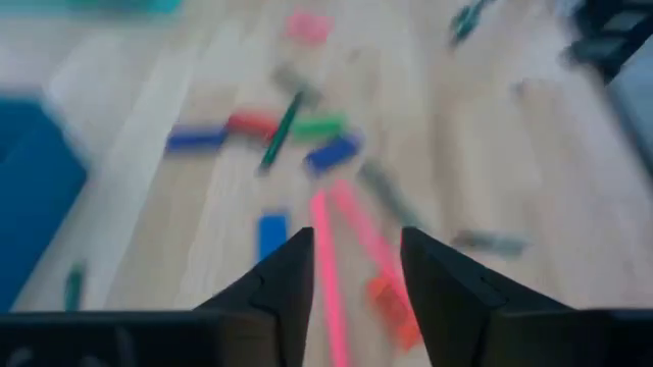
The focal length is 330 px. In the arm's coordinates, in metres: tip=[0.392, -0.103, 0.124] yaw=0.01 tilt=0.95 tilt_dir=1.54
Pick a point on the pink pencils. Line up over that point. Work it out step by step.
Pink pencils: pixel (329, 267)
Where the gripper would land: (333, 327)
Offset right in the image ≈ -0.004 m
Offset up in the image ≈ 0.041 m
Image right, in the arm's axes = (cos(yaw), sin(yaw)) = (cos(0.01), sin(0.01)) = (1.000, 0.010)
Image up, in the arm's axes = (-sin(yaw), cos(yaw)) = (-0.010, 1.000)
Move = offset right × image right + offset up × image up = -0.004 × (1.000, 0.010) + 0.041 × (-0.010, 1.000) = (-0.004, 0.041) m
Target = tip + move = (0.392, -0.103) + (-0.004, 0.041) = (0.388, -0.062) m
Distance to move = √((-0.004)² + 0.041²) = 0.041 m
Lined up before moving (within 0.02 m)? 0.041 ≥ 0.02, so no
